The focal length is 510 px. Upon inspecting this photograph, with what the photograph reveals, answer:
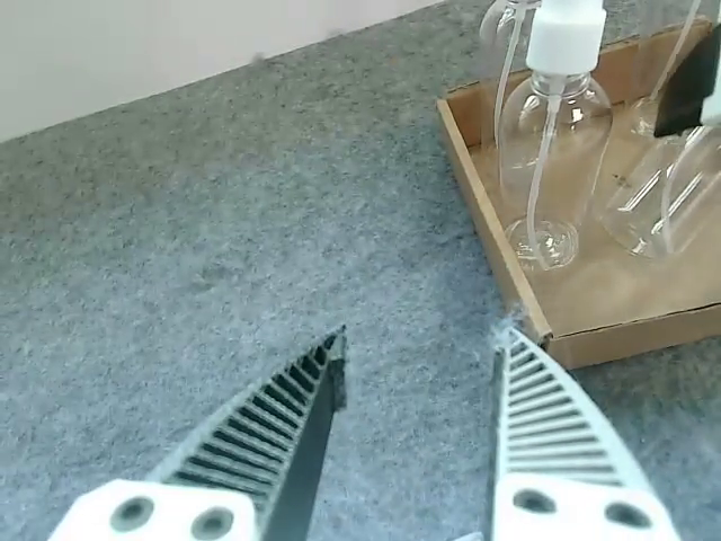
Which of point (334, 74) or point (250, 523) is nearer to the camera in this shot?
point (250, 523)

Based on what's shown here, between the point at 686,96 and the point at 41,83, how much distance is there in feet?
1.397

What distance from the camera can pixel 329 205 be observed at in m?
0.307

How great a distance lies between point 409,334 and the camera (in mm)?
250

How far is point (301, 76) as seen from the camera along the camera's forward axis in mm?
382

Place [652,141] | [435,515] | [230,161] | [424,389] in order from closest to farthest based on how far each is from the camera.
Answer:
[435,515] < [424,389] < [652,141] < [230,161]

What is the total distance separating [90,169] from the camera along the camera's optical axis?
37.5cm

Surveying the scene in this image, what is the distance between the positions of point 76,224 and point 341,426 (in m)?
0.238

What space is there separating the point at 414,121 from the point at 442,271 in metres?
0.118

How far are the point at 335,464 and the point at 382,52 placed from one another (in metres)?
0.292

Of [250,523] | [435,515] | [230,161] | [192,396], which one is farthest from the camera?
[230,161]

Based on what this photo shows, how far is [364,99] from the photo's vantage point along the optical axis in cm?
35.3

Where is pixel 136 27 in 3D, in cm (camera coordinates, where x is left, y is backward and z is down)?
(16.3, -37.3, -17.7)

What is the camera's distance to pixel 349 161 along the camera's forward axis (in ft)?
1.060

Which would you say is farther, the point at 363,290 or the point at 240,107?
the point at 240,107

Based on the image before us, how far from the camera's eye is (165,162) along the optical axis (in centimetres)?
36.1

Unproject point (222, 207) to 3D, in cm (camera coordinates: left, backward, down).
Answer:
(8.7, -32.4, -3.9)

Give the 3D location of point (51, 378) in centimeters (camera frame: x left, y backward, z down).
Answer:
(16.9, -28.0, 6.0)

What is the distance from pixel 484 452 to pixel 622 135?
0.633ft

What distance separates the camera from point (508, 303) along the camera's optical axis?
239 millimetres

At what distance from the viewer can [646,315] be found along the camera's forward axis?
23.0 cm

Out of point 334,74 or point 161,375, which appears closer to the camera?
point 161,375

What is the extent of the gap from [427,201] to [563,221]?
82 millimetres
